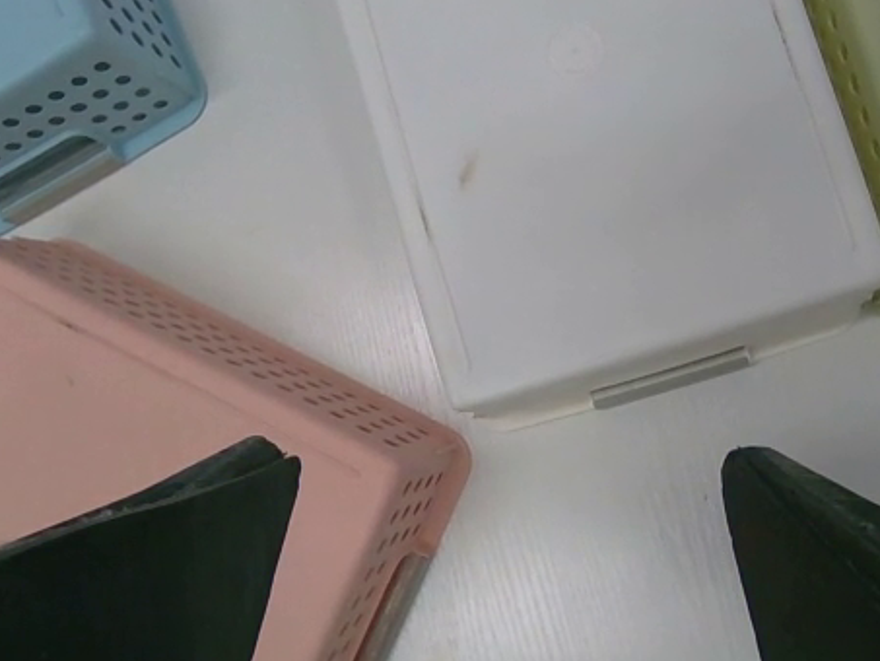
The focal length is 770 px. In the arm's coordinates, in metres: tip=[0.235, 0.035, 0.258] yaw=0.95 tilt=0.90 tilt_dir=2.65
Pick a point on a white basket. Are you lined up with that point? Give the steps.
White basket: at (601, 150)
Where the gripper would land if it went straight down: (591, 405)
Error right in the image ≈ 0.008 m
Error up in the image ≈ 0.110 m
Image right, in the arm's axes = (cos(yaw), sin(yaw)) = (cos(0.95), sin(0.95)) = (0.582, 0.813)
Image up, in the arm's axes = (-sin(yaw), cos(yaw)) = (-0.813, 0.582)
Move = error right * image right + error up * image up = 0.008 * (0.582, 0.813) + 0.110 * (-0.813, 0.582) = (-0.085, 0.071) m
Target = tip + move = (0.235, 0.035) + (-0.085, 0.071) = (0.150, 0.106) m
Length of the move = sqrt((-0.085)^2 + 0.071^2) = 0.111 m
Lined up (within 0.02 m)? 0.111 >= 0.02, so no
